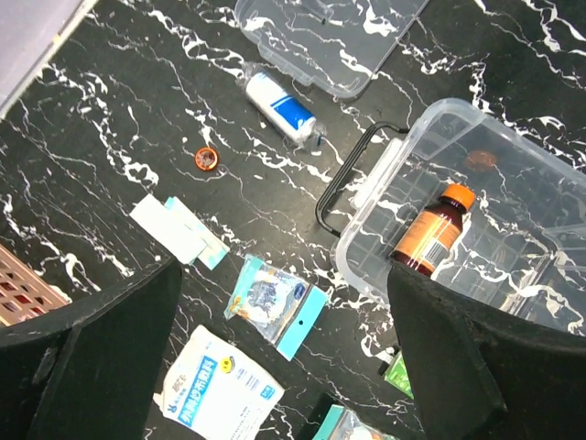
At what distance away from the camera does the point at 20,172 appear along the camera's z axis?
0.41 meters

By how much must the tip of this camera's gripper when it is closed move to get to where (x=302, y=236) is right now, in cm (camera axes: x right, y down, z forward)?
(1.9, -0.4, 24.3)

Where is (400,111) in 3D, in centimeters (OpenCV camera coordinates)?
(12.7, -12.3, 39.8)

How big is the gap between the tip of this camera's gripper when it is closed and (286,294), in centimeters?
23.0

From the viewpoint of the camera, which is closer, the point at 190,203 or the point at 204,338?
the point at 204,338

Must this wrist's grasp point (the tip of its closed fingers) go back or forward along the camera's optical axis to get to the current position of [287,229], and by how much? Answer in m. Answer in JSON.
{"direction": "forward", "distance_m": 0.244}

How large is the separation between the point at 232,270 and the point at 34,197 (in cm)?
24.7

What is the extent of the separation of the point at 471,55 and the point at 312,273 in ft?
0.99

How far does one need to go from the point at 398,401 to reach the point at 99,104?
1.540 ft

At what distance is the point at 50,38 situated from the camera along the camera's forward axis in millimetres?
427

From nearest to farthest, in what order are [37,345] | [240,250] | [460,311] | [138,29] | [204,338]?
[37,345] < [460,311] < [204,338] < [240,250] < [138,29]

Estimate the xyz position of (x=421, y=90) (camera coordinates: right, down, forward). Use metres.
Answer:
(0.151, -0.147, 0.399)

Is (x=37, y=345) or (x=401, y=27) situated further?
(x=401, y=27)

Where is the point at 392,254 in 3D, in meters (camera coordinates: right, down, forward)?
(0.104, 0.031, 0.354)

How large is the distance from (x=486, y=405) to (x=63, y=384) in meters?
0.09

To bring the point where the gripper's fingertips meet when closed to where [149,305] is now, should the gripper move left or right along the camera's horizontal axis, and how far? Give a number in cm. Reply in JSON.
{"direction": "left", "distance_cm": 4.3}

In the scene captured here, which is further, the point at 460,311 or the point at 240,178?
the point at 240,178

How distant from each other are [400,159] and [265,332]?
222 millimetres

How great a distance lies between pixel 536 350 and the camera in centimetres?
6.0

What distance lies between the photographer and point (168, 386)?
37.0 centimetres

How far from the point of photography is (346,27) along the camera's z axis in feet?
1.34

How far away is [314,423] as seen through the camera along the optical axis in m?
0.38

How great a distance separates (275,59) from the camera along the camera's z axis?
406 millimetres

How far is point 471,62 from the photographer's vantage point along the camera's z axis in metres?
0.40

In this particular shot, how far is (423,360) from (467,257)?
12.28 inches

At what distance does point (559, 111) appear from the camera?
0.39m

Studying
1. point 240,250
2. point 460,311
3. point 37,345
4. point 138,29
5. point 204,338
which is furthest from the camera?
point 138,29
